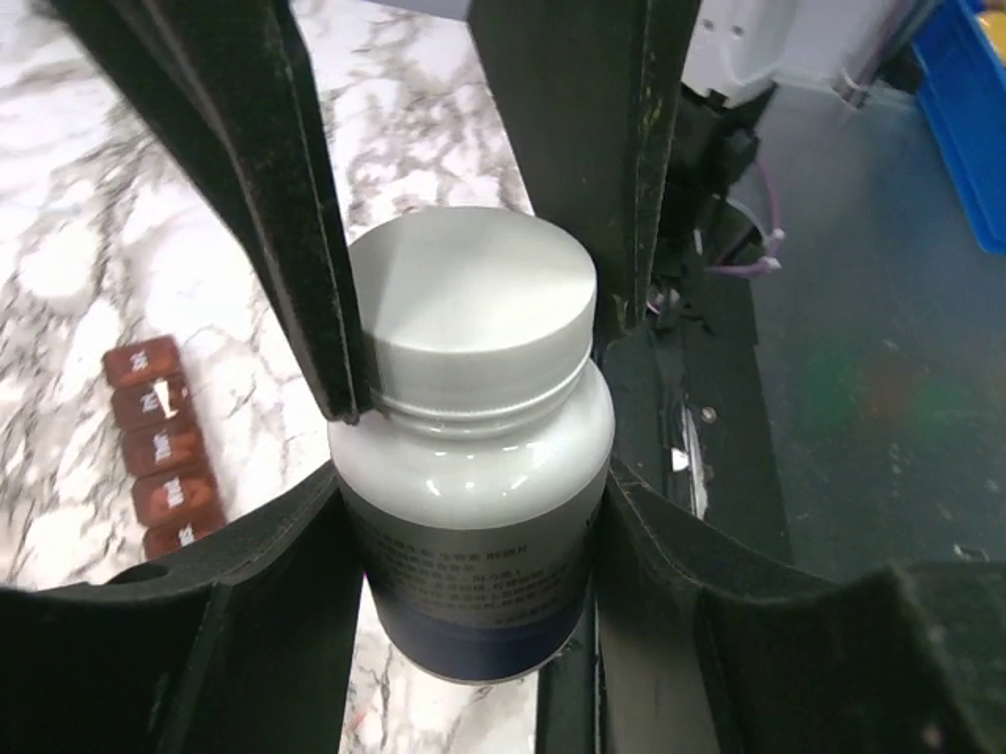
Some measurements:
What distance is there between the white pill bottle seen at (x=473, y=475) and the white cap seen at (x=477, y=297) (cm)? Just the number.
2.5

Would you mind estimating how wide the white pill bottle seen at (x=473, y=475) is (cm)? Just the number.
4.5

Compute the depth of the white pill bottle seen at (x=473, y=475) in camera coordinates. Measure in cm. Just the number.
8.9

